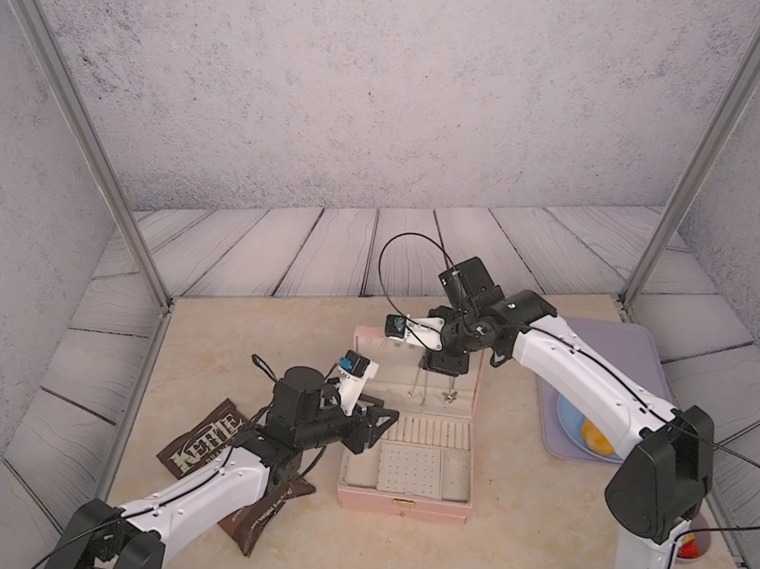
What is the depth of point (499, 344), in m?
0.624
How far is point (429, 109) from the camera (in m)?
0.919
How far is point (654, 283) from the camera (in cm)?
117.7
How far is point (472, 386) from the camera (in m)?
0.896
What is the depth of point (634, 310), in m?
1.267
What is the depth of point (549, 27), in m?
0.814
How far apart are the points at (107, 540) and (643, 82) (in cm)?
106.5
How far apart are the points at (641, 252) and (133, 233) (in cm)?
116.8
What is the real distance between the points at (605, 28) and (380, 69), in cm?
37.9
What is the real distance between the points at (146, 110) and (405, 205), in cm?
53.7
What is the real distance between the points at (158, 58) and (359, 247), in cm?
53.4
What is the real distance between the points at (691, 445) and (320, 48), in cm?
80.5
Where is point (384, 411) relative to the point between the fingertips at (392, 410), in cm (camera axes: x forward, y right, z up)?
-5.4, -1.5, 0.7
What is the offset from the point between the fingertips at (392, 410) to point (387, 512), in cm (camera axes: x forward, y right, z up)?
5.6, -0.6, -18.9
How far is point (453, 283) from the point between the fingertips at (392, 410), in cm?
25.0
